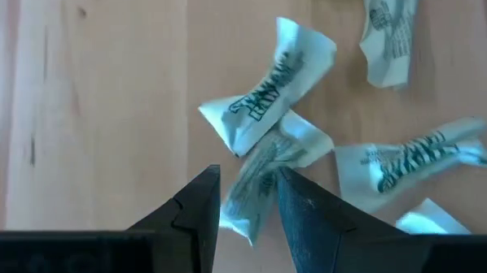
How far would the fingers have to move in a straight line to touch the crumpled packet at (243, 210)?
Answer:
Approximately 1.3 centimeters.
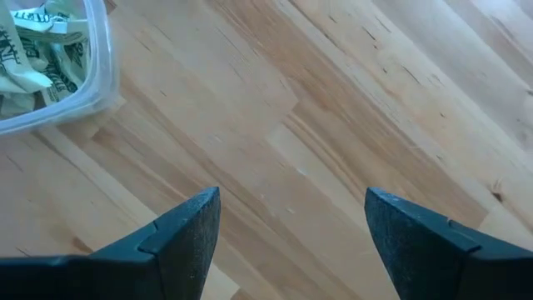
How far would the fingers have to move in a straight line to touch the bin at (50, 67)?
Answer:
Approximately 17.5 centimeters.
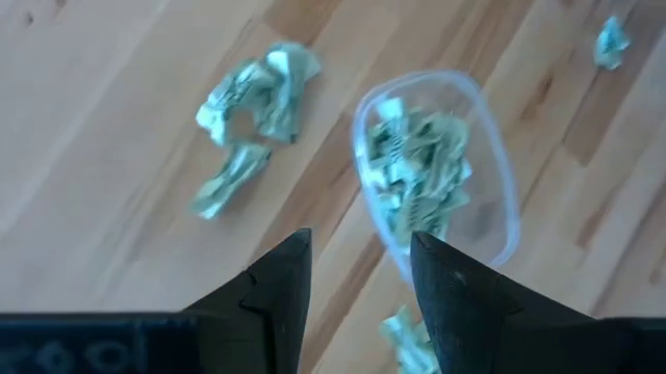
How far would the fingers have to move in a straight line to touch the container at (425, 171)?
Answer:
Approximately 13.7 centimeters.
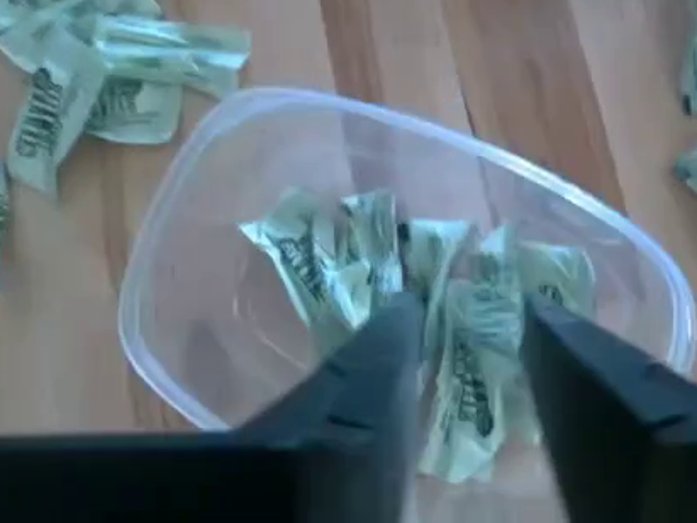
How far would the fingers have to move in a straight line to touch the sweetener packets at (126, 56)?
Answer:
Approximately 17.4 centimeters.
